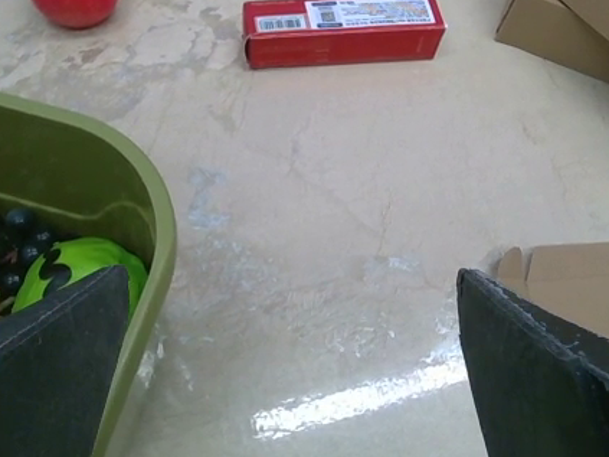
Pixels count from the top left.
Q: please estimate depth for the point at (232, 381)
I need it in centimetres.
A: around 39.6 centimetres
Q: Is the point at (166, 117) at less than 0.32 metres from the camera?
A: no
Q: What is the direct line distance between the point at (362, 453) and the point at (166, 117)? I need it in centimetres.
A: around 30.9 centimetres
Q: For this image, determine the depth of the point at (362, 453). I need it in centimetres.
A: around 38.4 centimetres
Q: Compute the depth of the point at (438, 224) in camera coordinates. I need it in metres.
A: around 0.464 metres
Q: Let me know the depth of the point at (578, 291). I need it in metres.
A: around 0.450 metres
